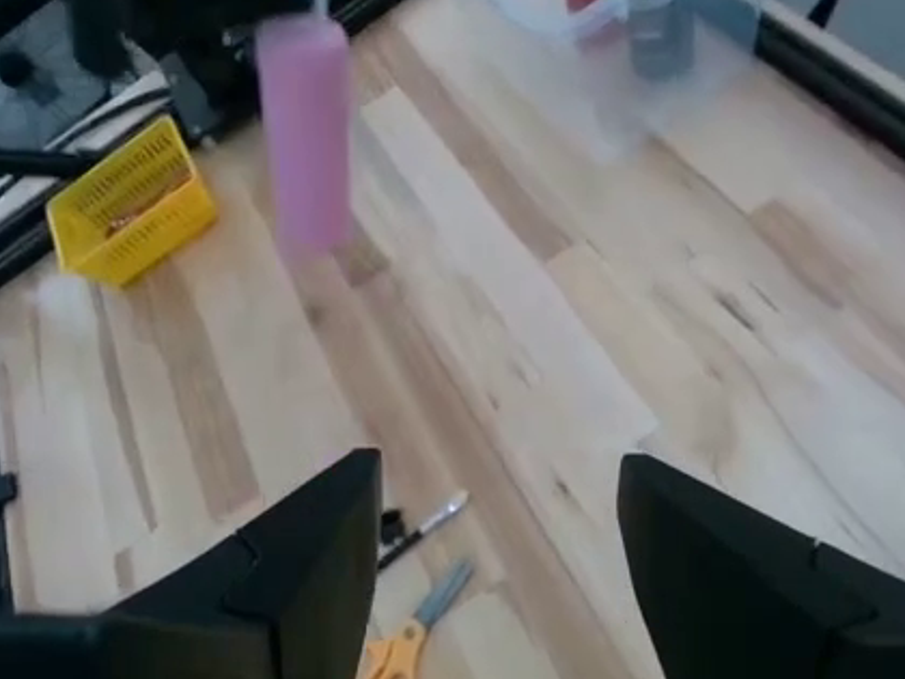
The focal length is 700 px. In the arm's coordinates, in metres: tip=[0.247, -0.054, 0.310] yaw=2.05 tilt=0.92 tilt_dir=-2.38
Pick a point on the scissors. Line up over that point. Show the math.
Scissors: at (395, 654)
Going straight down, the gripper lands at: (668, 673)
Offset right in the picture ≈ -0.159 m
Offset up in the picture ≈ 0.016 m
Picture right, in the arm's axes = (cos(yaw), sin(yaw)) = (cos(2.05), sin(2.05)) = (-0.461, 0.887)
Picture up, in the arm's axes = (-sin(yaw), cos(yaw)) = (-0.887, -0.461)
Move = offset right × picture right + offset up × picture up = -0.159 × (-0.461, 0.887) + 0.016 × (-0.887, -0.461) = (0.059, -0.148) m
Target = tip + move = (0.247, -0.054) + (0.059, -0.148) = (0.306, -0.202) m
Length of the move = √(0.059² + (-0.148)²) = 0.159 m
Lined up already (within 0.02 m)? 0.159 ≥ 0.02, so no
